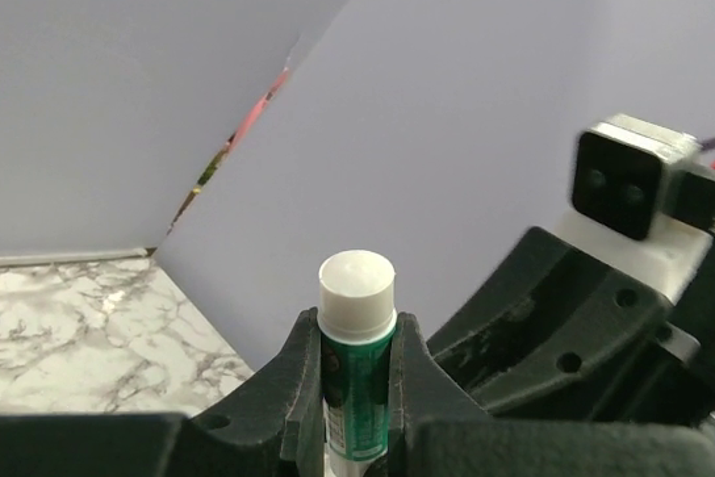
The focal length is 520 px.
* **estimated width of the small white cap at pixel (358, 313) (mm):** 17
